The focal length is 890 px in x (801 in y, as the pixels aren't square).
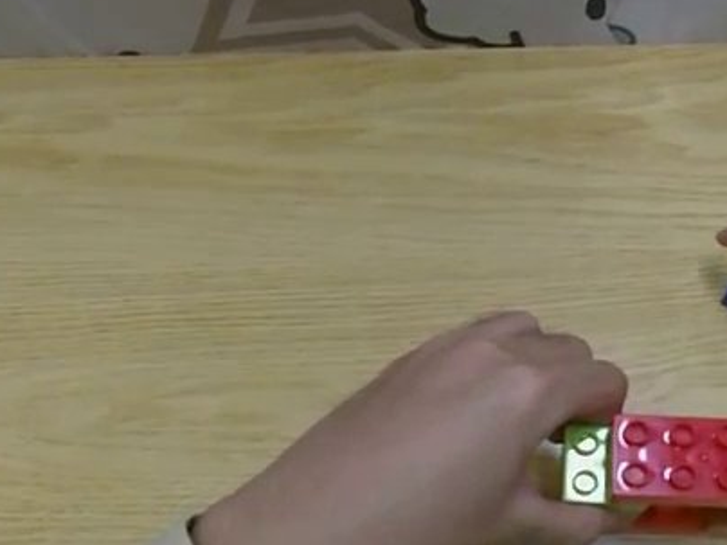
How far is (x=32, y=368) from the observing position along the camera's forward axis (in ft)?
1.54

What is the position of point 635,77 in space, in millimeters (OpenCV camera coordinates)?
(152, -123, 494)

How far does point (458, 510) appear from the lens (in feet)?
0.84

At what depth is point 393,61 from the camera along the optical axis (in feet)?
1.72

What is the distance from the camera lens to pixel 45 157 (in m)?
0.53

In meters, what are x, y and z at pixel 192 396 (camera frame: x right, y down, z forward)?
(-0.081, 0.068, 0.451)

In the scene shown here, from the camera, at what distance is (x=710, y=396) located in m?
0.40

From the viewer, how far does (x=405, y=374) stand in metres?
0.28

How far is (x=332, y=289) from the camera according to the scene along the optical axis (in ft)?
1.52

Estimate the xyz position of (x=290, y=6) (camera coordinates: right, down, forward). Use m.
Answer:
(-0.035, -0.154, 0.505)

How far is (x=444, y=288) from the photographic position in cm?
45.2

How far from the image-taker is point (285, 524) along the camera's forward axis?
25.3 cm

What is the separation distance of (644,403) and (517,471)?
17.0cm
